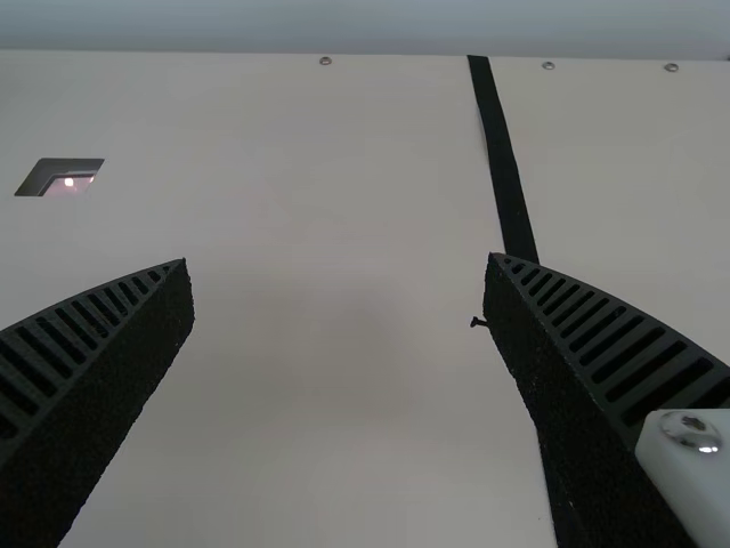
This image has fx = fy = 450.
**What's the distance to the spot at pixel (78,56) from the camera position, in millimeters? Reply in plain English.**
Along the camera's viewing axis, the spot at pixel (78,56) is 527 mm out.

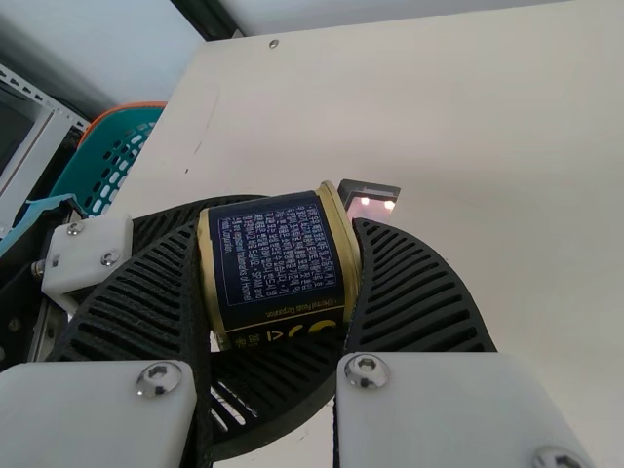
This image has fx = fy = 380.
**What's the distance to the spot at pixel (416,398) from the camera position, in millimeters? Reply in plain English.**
Along the camera's viewing axis, the spot at pixel (416,398) is 59 mm out.

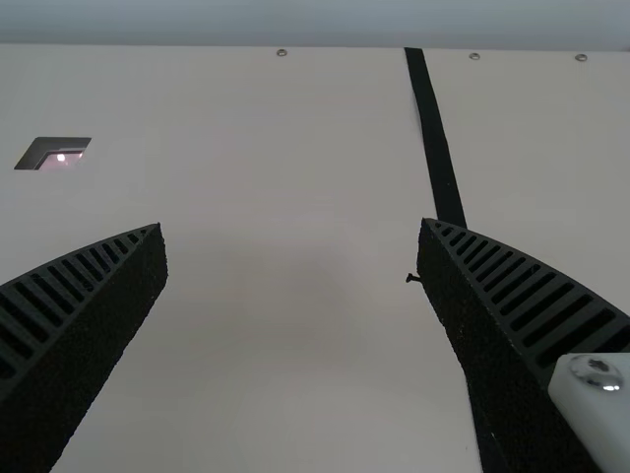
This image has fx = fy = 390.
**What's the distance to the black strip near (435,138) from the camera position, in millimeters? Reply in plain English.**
Along the camera's viewing axis, the black strip near (435,138) is 410 mm out.

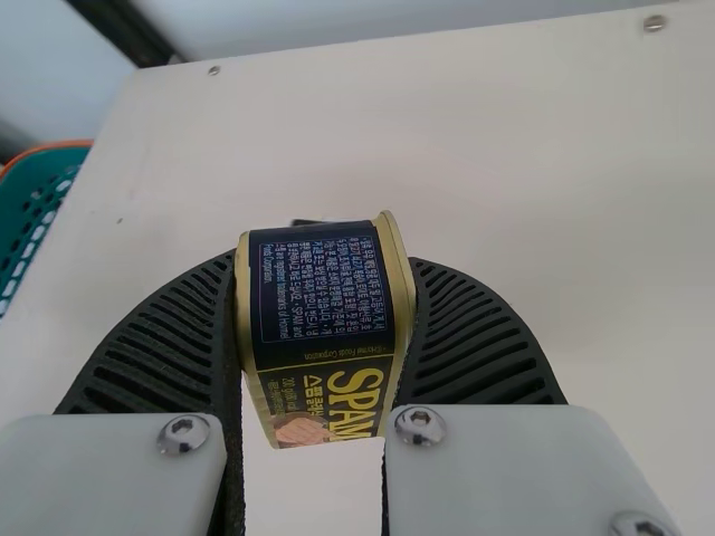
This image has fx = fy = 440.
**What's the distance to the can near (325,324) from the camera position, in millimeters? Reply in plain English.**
Along the camera's viewing axis, the can near (325,324) is 108 mm out.

